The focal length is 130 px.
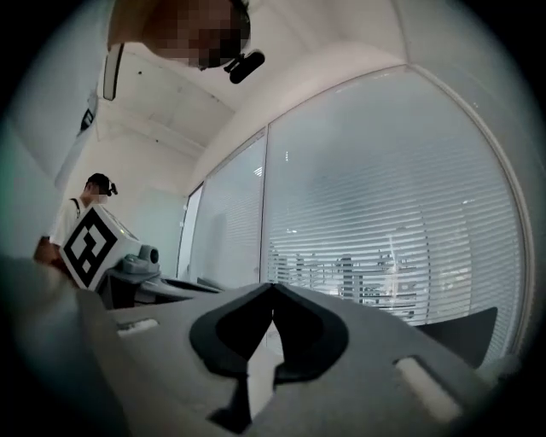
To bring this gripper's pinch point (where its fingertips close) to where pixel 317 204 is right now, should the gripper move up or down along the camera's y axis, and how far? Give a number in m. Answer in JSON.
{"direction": "up", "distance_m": 0.108}

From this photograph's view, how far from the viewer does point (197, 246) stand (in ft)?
4.17

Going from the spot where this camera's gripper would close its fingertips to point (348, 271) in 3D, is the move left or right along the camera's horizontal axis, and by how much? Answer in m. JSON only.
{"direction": "right", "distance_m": 0.267}

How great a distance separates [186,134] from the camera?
2.01 metres

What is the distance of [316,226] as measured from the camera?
51.5 centimetres

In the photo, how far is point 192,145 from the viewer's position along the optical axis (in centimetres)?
224.1

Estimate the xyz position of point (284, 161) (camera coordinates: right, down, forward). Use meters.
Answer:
(0.062, -0.328, 0.723)

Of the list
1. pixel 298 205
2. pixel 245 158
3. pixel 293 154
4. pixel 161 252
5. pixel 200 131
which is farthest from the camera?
pixel 200 131

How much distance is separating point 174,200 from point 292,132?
7.873 feet

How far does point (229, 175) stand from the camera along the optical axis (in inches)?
45.29

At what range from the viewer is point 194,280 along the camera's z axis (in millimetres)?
1183

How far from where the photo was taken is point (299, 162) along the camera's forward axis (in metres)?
0.65

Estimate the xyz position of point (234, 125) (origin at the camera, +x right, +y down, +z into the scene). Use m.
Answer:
(-0.544, -1.263, 1.503)

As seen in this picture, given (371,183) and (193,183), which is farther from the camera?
(193,183)

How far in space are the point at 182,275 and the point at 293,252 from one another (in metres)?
2.05

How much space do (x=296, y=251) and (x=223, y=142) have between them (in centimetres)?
175.4

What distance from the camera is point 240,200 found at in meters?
0.93

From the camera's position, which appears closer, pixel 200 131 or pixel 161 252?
pixel 161 252

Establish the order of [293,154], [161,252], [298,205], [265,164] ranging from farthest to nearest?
[161,252] → [265,164] → [293,154] → [298,205]

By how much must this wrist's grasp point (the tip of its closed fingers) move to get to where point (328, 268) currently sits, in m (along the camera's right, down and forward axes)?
(0.212, 0.138, 0.334)

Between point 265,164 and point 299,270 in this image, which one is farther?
point 265,164

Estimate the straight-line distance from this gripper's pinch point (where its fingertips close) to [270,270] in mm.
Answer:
547

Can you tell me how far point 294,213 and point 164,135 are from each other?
10.221 feet

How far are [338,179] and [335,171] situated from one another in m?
0.04

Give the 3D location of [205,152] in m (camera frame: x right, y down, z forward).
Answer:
(-1.299, -1.228, 2.118)

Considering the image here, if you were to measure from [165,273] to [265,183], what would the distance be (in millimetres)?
2257

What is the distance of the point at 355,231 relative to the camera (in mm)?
411
